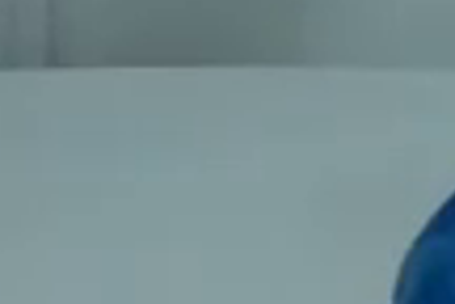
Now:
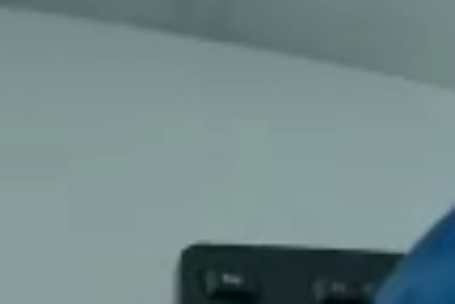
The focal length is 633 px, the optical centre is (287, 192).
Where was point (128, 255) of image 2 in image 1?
out of view
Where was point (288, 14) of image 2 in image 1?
[142, 13]
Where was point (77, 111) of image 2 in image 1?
out of view
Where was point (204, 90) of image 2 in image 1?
out of view
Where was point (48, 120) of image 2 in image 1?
out of view
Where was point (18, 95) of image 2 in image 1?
out of view
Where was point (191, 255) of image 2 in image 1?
out of view
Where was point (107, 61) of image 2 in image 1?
out of view
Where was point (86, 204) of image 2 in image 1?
out of view
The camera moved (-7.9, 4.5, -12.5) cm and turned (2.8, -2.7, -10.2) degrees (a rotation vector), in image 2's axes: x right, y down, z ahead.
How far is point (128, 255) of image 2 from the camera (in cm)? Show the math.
Match in image 1: out of view, so can't triangulate
Depth by eye ≈ 24.9 cm
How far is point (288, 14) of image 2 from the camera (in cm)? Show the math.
Match in image 1: (142, 13)
Lens distortion: too large to triangulate
Depth by eye ≈ 70.4 cm
